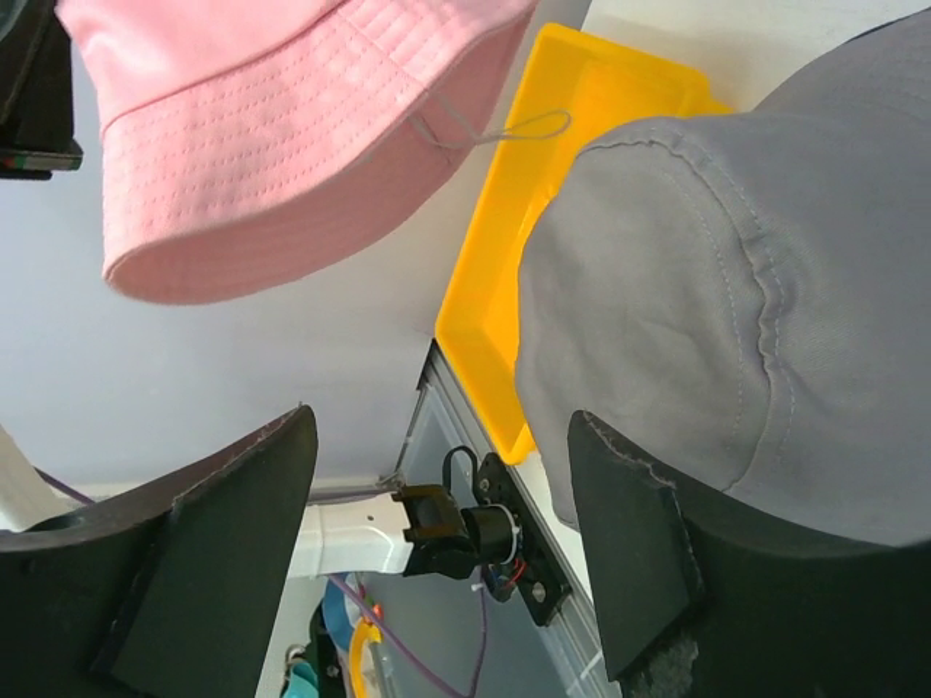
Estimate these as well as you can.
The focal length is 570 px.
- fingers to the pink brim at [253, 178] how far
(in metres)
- The fingertips are 0.109m from the pink brim at [253, 178].
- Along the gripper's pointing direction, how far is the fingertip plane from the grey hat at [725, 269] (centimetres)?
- Approximately 3.2cm.
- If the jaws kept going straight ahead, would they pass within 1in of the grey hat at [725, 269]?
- no
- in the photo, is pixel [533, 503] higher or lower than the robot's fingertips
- Pixel [533, 503] is lower in the photo.
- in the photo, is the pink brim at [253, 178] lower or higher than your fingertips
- In the photo, the pink brim at [253, 178] appears higher than the fingertips.
